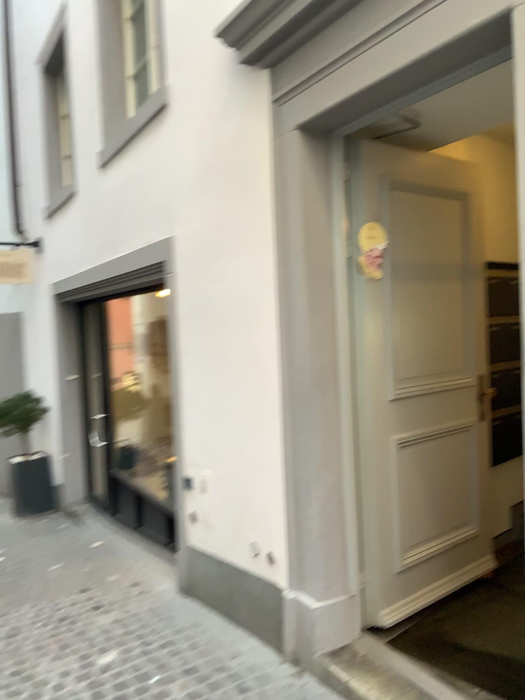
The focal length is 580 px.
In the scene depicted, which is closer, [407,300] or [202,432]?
[407,300]

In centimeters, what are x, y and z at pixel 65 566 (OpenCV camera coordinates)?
(-151, 172, 448)

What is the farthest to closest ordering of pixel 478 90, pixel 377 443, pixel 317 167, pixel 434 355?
pixel 434 355 > pixel 377 443 > pixel 317 167 > pixel 478 90

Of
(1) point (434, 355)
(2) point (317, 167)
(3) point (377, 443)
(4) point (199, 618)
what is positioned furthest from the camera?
(4) point (199, 618)

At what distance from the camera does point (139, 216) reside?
418cm

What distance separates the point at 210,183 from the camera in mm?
3156

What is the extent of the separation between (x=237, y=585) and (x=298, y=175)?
7.13 feet

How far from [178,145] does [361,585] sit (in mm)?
2630

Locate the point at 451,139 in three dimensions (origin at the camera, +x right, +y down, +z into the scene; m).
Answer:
(0.95, -1.01, 2.90)

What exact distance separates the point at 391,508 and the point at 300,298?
110 centimetres

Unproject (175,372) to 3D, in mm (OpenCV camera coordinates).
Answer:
(-549, 188, 3705)

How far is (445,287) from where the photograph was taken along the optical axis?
10.0ft

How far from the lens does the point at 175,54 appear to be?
3.44 m

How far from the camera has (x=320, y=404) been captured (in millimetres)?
2590

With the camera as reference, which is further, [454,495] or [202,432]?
[202,432]

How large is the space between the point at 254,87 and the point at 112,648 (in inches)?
114

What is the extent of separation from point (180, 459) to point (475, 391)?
6.14 feet

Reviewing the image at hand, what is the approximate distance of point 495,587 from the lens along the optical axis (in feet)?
10.4

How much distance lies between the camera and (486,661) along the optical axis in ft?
8.23

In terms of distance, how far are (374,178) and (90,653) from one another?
9.07 feet

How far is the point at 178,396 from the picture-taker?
12.2ft

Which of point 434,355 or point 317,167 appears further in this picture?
point 434,355

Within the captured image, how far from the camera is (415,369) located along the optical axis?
290 centimetres
